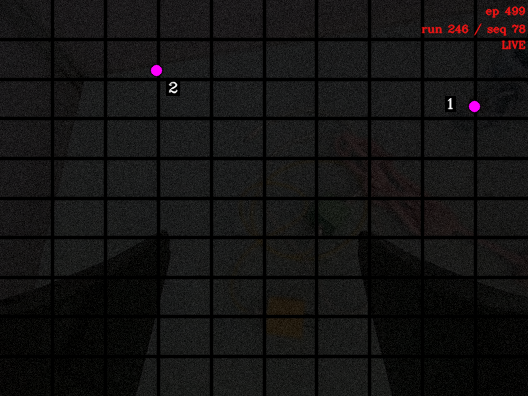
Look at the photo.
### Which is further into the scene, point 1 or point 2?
point 2

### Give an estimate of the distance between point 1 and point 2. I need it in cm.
53 cm

